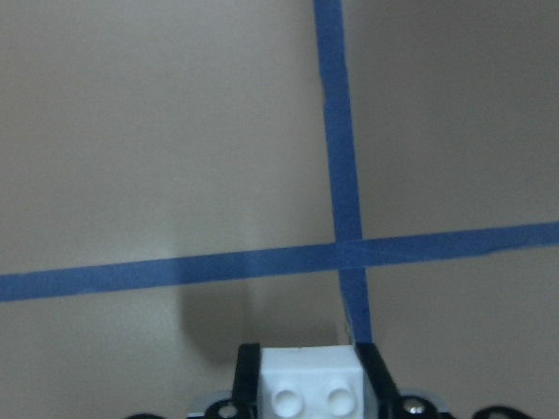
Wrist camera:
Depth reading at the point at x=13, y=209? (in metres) 0.161 metres
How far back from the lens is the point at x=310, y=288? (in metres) 0.165 metres
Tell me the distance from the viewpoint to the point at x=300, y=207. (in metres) 0.164 metres
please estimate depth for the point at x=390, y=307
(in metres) 0.166 metres
